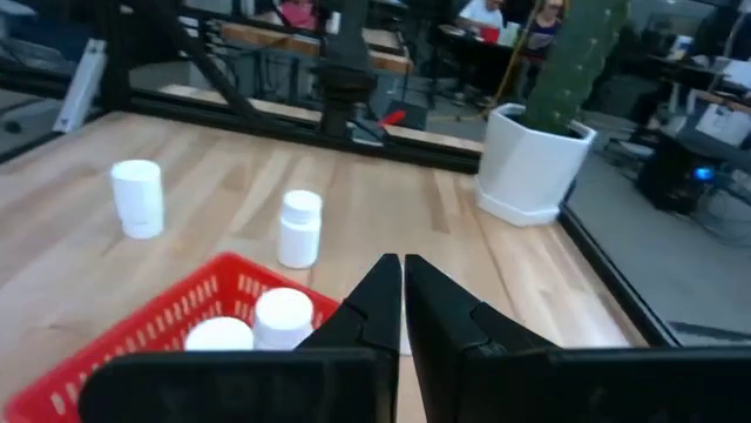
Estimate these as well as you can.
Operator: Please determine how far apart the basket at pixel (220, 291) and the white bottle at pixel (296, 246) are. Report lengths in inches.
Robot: Around 3.5 in.
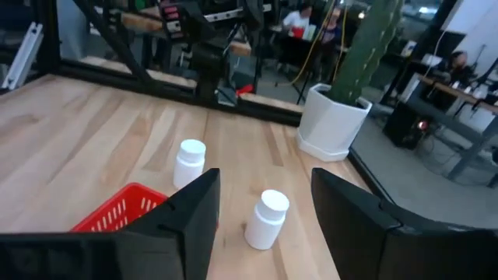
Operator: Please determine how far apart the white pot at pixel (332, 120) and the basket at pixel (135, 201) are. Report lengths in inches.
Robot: Around 15.7 in.
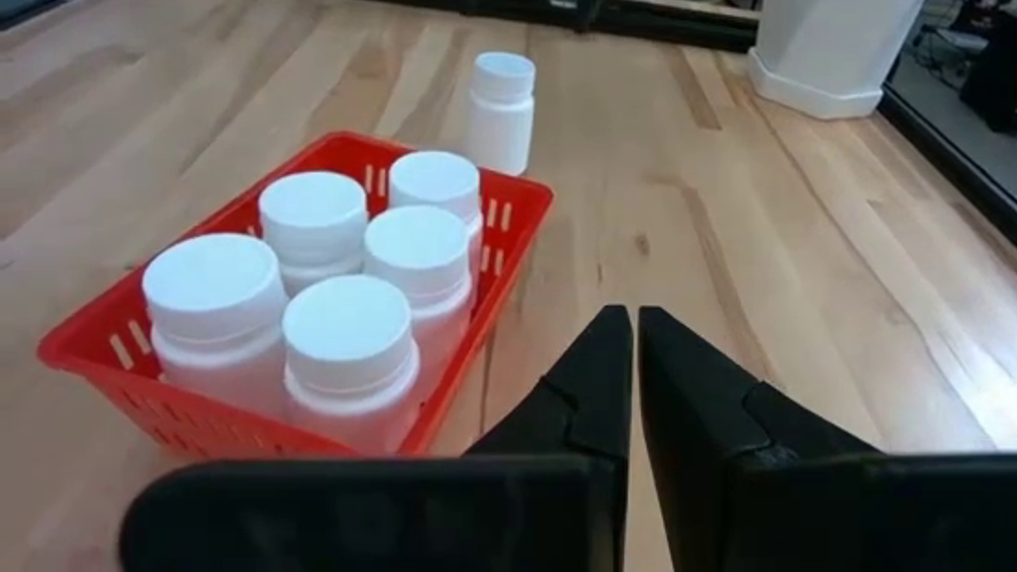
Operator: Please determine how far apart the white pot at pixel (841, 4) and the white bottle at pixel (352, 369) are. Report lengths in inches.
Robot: Around 19.0 in.
